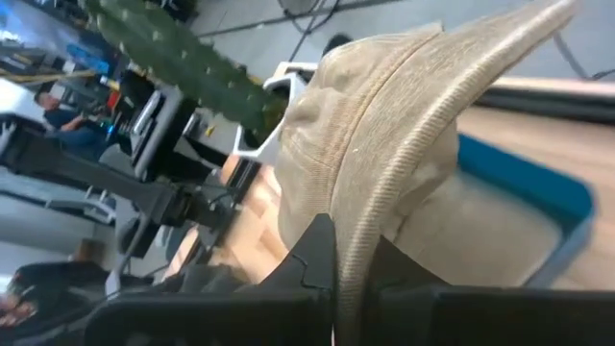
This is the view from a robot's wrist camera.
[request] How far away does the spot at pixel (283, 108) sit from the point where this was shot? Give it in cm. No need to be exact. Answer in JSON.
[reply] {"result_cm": 43}
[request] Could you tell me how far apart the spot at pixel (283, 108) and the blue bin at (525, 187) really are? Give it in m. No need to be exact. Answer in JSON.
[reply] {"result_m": 0.29}
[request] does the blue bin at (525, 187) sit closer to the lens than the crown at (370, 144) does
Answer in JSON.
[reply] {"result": false}
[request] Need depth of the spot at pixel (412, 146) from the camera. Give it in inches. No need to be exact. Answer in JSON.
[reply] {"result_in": 3}
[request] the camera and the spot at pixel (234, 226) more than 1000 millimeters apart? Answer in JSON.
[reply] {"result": false}
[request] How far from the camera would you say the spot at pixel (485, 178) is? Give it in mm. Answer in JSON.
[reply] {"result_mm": 285}
